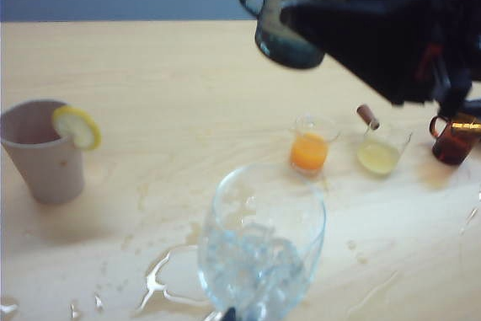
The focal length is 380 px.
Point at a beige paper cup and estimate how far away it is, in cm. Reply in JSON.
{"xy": [47, 160], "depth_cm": 36.8}
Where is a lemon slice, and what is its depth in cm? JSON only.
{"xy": [72, 122], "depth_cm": 36.2}
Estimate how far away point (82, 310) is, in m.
0.35
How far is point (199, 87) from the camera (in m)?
0.62
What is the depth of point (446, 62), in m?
0.19
